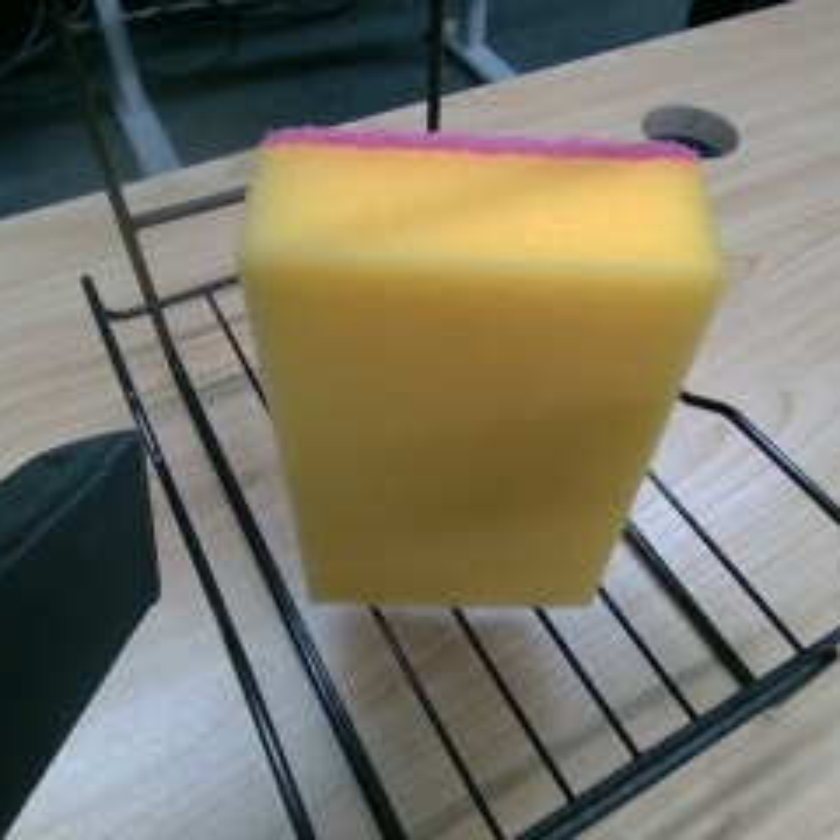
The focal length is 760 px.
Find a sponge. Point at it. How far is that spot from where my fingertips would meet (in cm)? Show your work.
Where the fingertips would meet: at (492, 471), depth ≈ 11.4 cm
Sponge: at (481, 369), depth ≈ 11.8 cm
Forward = object depth − fingertip depth = 11.8 − 11.4 = 0.4 cm
Right of the fingertips ≈ -0.1 cm
Down from the fingertips ≈ -1.5 cm
Distance = √(forward² + right² + down²) = √(0.4² + (-0.1)² + (-1.5)²) = 1.6 cm
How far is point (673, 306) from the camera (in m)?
0.11
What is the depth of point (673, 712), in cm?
20.8
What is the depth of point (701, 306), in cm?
10.8
